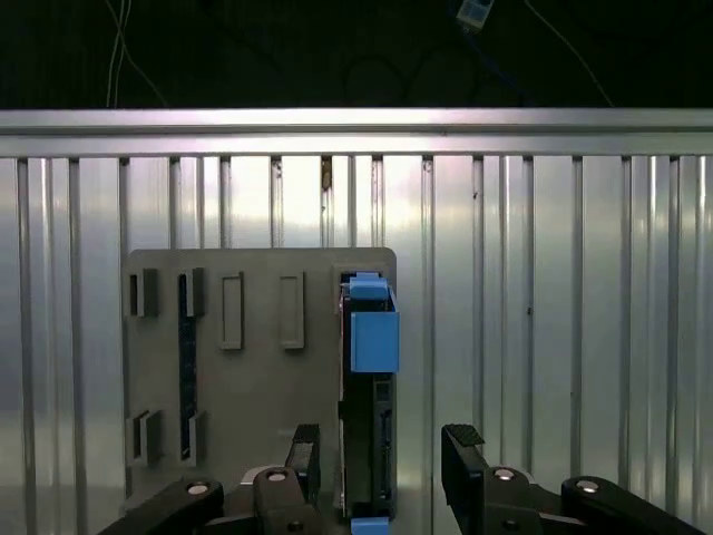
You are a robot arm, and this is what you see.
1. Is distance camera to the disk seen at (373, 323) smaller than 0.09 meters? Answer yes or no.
No
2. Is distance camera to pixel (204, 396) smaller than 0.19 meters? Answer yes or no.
No
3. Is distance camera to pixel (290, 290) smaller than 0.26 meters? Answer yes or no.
No
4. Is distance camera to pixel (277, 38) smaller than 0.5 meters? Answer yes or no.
No
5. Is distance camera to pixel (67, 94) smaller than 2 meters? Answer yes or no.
Yes
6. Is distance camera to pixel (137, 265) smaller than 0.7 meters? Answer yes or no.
Yes
